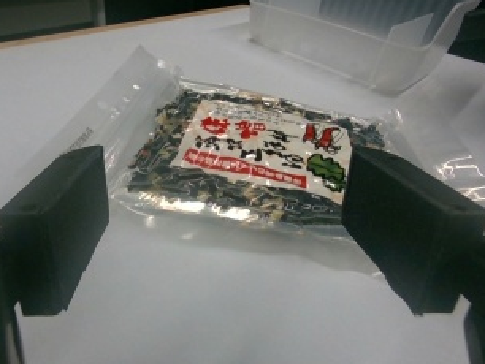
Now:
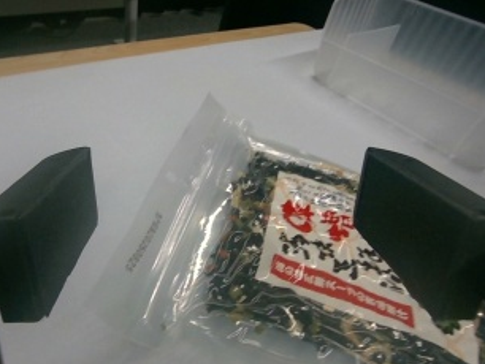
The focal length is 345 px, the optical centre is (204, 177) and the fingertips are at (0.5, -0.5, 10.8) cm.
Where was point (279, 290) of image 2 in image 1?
[189, 170]
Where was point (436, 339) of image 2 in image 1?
[322, 193]
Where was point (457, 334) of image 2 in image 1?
[343, 192]
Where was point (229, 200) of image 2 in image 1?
[156, 120]
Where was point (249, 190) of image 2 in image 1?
[173, 112]
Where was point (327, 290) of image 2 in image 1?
[233, 169]
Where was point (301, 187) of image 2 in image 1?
[221, 107]
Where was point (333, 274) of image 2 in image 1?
[240, 159]
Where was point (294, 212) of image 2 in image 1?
[211, 123]
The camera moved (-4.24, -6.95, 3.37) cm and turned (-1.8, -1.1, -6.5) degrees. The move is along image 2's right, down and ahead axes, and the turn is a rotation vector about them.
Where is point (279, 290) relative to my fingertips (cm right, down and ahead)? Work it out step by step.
Same point in image 1: (189, 170)
Lens distortion: small
With the camera's turn undone = (189, 170) rotated by (1.8, 1.1, 6.5) degrees = (197, 158)
Shift in y = 158 - 290 = -132 px
Pixels from centre = 158 - 177 = -19 px
Depth = (focal length × move down - pixels from centre × move ahead) / shift = (345 × (-6.95) - (-19) × 3.37) / (-132) = (-2397.75 - (-64.03)) / (-132) = -2333.72 / (-132) = 17.7 cm
Right of the camera = (x - centre x) × depth / focal length = (279 - 204) × 17.7 / 345 = 3.8 cm
Down from the camera = (y - centre y) × depth / focal length = (290 - 177) × 17.7 / 345 = 5.8 cm
From the fingertips = (right, down, depth) - fingertips = (3.8, 5.8, 17.7) - (0.5, -0.5, 10.8) = (3.3, 6.3, 6.9) cm
Between the fingers? no
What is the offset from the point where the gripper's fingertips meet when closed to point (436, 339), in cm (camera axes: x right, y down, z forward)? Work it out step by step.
Same point in image 1: (322, 193)
Lens distortion: small
With the camera's turn undone = (322, 193) rotated by (1.8, 1.1, 6.5) degrees = (327, 196)
Shift in y = 196 - 339 = -143 px
Pixels from centre = 196 - 177 = 19 px
Depth = (focal length × move down - pixels from centre × move ahead) / shift = (345 × (-6.95) - 19 × 3.37) / (-143) = (-2397.75 - 64.03) / (-143) = -2461.78 / (-143) = 17.2 cm
Right of the camera ≈ 11.7 cm
Down from the camera ≈ 8.2 cm
From the fingertips = (right, down, depth) - fingertips = (11.7, 8.2, 17.2) - (0.5, -0.5, 10.8) = (11.2, 8.7, 6.4) cm
Between the fingers? no
